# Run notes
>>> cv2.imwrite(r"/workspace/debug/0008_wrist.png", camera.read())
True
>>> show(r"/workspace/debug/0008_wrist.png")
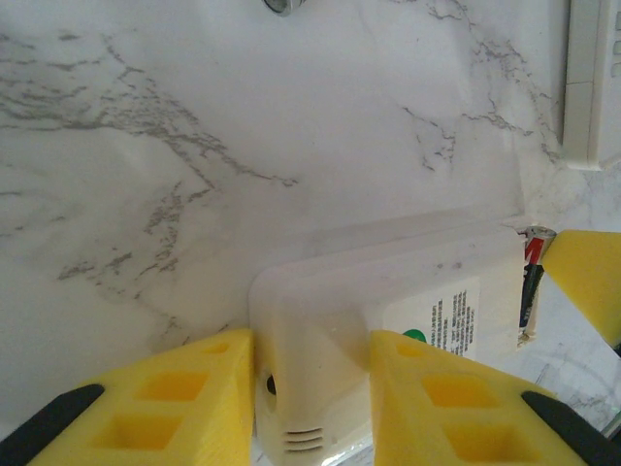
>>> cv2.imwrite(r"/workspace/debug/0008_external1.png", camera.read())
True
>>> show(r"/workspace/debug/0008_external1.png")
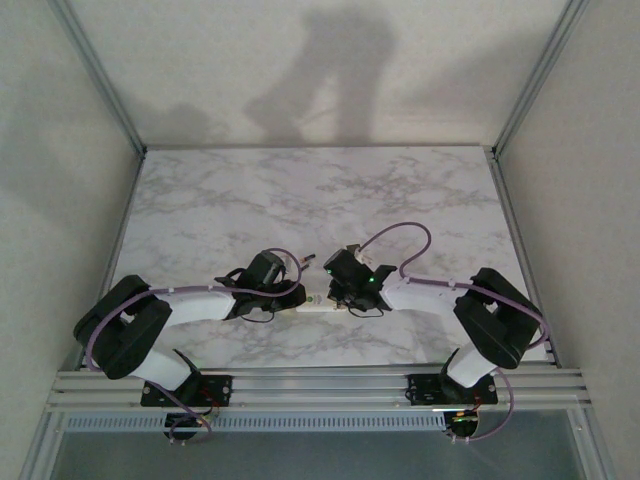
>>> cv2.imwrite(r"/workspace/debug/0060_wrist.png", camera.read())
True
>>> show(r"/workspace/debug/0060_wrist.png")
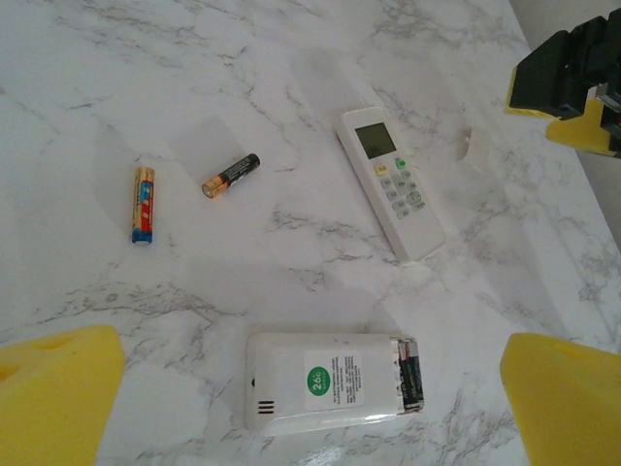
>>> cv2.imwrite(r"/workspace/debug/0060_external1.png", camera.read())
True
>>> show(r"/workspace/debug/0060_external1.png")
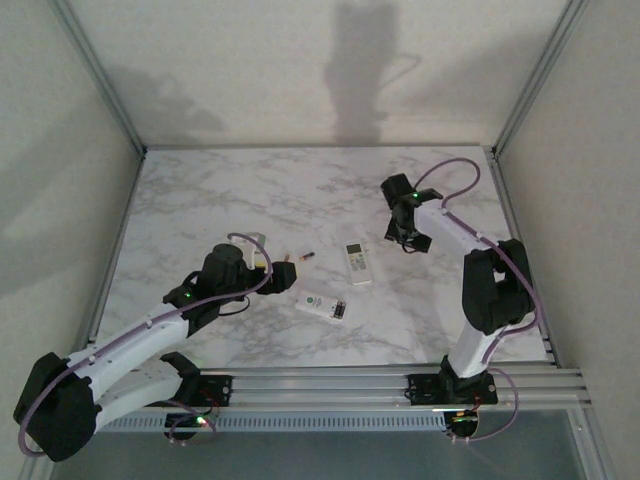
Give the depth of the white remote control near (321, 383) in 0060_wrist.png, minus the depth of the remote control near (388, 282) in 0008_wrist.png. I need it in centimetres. 12.1 centimeters.
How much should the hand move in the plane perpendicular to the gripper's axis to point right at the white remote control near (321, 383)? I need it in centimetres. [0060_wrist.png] 0.5 centimeters right, then 10.9 centimeters down.
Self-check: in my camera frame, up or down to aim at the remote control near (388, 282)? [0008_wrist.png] Up.
